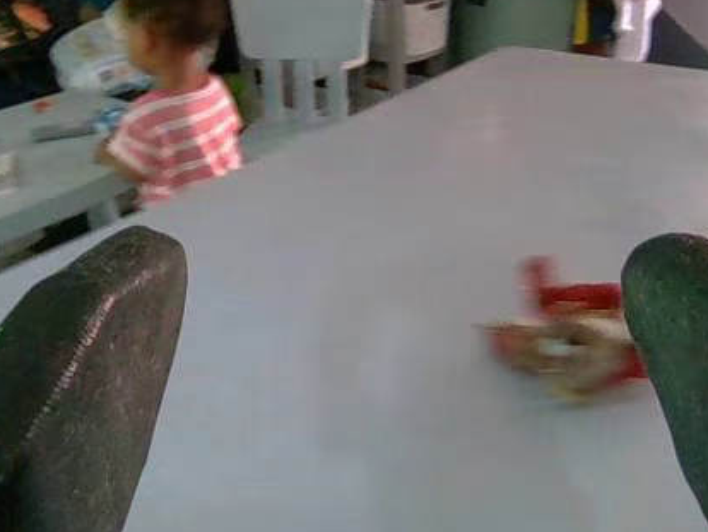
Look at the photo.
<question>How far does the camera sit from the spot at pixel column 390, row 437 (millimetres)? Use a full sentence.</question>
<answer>In camera coordinates, the spot at pixel column 390, row 437 has a depth of 278 millimetres.</answer>
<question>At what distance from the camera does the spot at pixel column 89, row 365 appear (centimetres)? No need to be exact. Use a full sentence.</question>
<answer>The camera sees the spot at pixel column 89, row 365 at a depth of 7 centimetres.</answer>
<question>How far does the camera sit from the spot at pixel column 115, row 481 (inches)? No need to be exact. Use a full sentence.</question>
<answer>The camera is separated from the spot at pixel column 115, row 481 by 3 inches.</answer>
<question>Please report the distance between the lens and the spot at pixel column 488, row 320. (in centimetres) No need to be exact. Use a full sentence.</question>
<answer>The spot at pixel column 488, row 320 appears at a camera distance of 34 centimetres.</answer>
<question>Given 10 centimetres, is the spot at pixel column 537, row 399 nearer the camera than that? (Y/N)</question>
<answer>N</answer>
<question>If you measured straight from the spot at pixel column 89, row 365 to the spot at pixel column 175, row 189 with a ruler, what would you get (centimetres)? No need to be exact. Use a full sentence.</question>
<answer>Going straight from the spot at pixel column 89, row 365 to the spot at pixel column 175, row 189 covers 108 centimetres.</answer>
